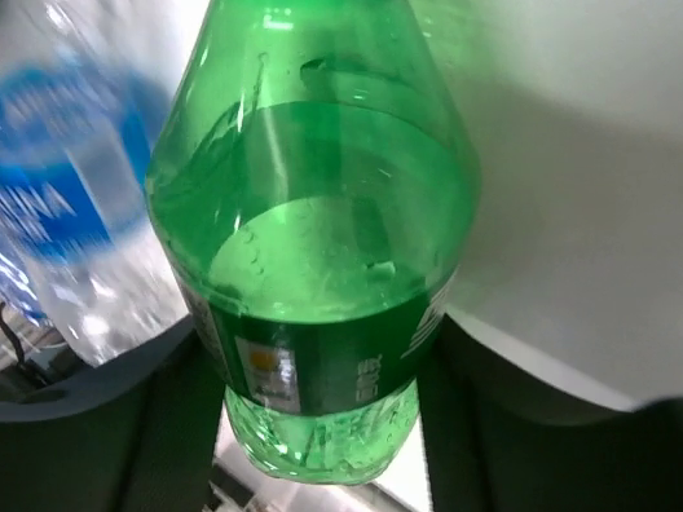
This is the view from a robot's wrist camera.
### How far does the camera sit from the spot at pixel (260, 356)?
0.087 m

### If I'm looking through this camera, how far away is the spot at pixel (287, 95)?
0.068 m

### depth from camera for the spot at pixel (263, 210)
0.074 m

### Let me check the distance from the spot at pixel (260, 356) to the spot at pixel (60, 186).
0.102 m

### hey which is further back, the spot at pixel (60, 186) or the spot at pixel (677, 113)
The spot at pixel (60, 186)

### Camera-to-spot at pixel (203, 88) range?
0.073 m

